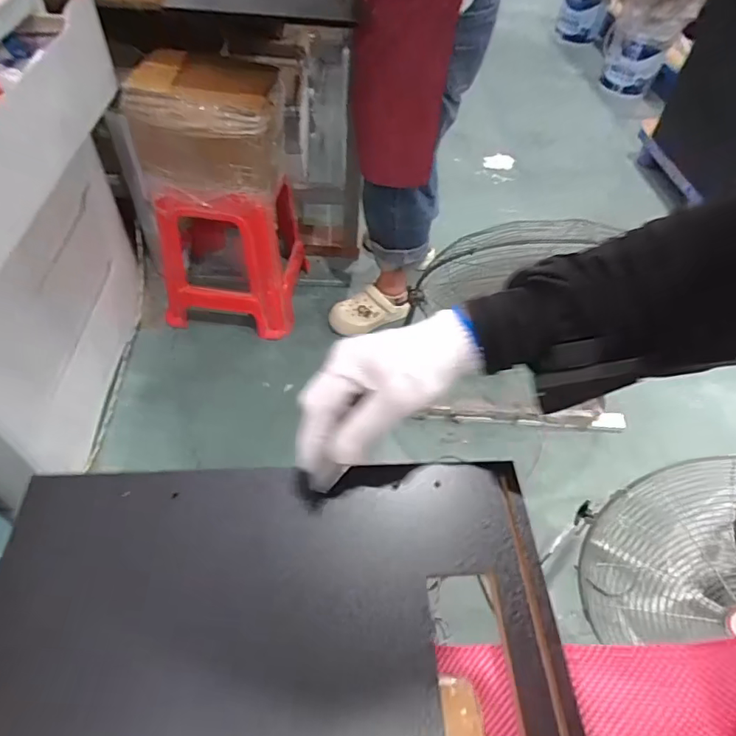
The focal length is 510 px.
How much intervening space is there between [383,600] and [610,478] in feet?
3.293

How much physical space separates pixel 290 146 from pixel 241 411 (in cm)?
108.1

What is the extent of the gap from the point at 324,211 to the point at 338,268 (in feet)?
0.725

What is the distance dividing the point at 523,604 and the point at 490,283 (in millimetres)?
932

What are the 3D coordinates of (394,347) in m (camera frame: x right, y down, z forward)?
(0.019, -0.014, 0.362)

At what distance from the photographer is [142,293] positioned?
1.384 metres

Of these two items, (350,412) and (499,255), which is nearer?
(350,412)

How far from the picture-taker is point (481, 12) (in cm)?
93.7

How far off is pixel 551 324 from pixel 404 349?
10.2 centimetres

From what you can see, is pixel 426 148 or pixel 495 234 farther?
pixel 426 148

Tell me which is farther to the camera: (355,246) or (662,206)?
(662,206)

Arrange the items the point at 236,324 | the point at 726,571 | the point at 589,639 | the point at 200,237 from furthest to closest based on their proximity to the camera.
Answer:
the point at 200,237 → the point at 236,324 → the point at 589,639 → the point at 726,571

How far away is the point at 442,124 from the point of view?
1125 mm

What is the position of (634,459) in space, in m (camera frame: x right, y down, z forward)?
(0.619, 0.211, 1.175)

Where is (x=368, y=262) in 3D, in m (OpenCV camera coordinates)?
(0.001, -0.348, 1.677)

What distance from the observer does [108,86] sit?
0.944 metres

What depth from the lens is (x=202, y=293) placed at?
1.337 metres

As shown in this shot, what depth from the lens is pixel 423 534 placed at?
364mm

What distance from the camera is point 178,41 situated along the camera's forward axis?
1.215 meters

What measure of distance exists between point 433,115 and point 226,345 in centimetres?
83.3

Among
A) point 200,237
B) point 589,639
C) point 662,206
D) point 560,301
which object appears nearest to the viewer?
point 560,301

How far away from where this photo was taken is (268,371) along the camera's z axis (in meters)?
1.366

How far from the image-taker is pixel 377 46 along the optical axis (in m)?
0.992
